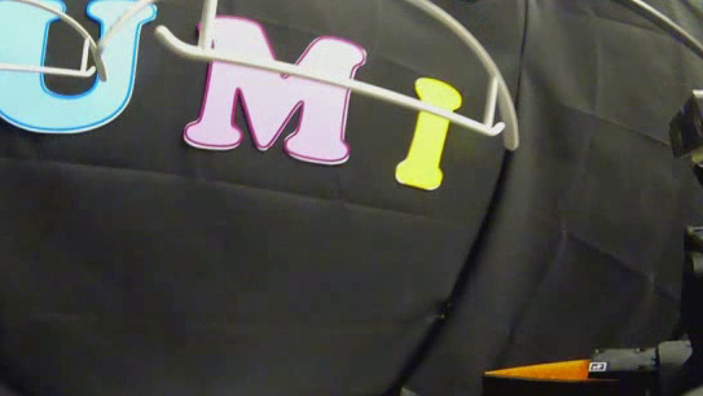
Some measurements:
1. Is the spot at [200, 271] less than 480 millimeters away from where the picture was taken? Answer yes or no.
no
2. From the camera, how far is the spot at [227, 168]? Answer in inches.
roughly 29.7 inches
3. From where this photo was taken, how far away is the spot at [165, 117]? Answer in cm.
roughly 67.3 centimeters
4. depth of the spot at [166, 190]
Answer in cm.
roughly 70.6 centimeters
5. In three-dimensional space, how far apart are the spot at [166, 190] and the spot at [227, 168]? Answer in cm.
roughly 12.5 centimeters
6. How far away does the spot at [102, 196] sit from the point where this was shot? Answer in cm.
roughly 65.0 centimeters
